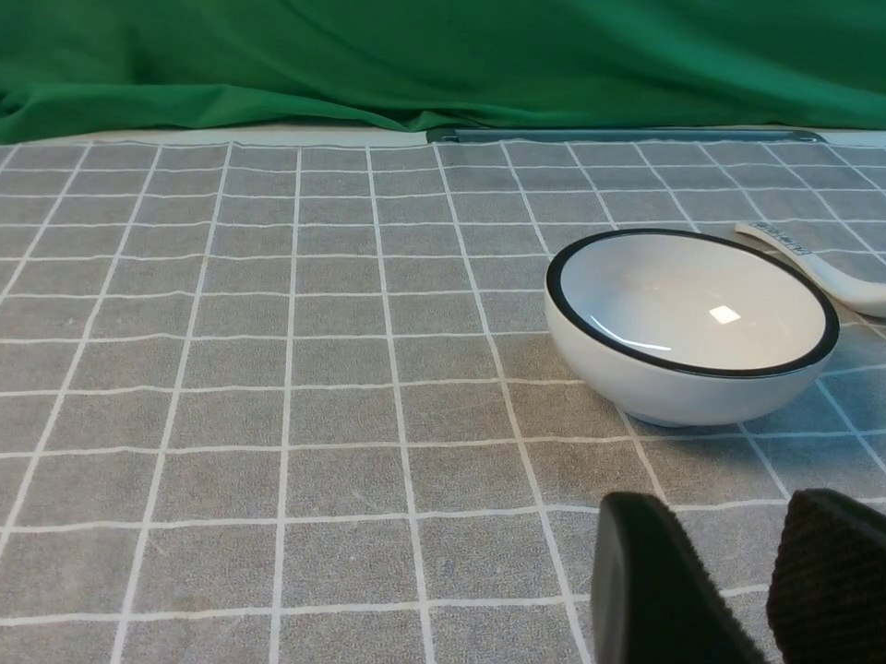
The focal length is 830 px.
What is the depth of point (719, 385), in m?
0.297
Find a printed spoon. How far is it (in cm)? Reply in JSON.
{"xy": [846, 278], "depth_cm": 44.4}
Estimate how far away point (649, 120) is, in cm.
63.2
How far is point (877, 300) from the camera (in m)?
0.418
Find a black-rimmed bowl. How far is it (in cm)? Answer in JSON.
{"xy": [689, 324], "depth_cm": 36.7}
